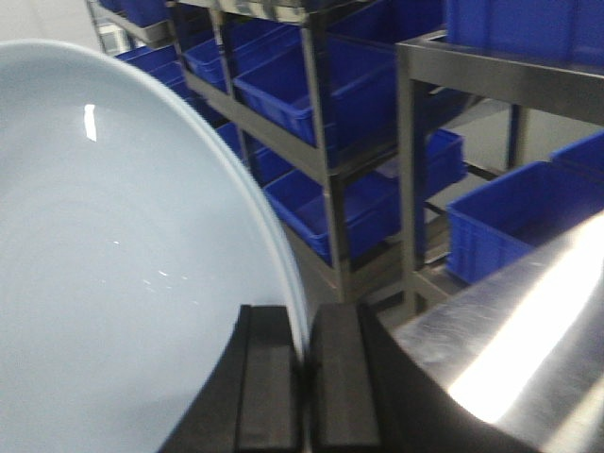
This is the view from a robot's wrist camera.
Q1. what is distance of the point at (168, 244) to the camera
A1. 15.8 cm

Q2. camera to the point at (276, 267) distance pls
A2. 11.4 cm

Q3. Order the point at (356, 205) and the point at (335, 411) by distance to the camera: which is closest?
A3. the point at (335, 411)

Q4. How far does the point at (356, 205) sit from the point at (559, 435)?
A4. 141.6 cm

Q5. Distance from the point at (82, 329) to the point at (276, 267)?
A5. 9.8 cm

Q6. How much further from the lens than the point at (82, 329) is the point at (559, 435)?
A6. 8.6 cm

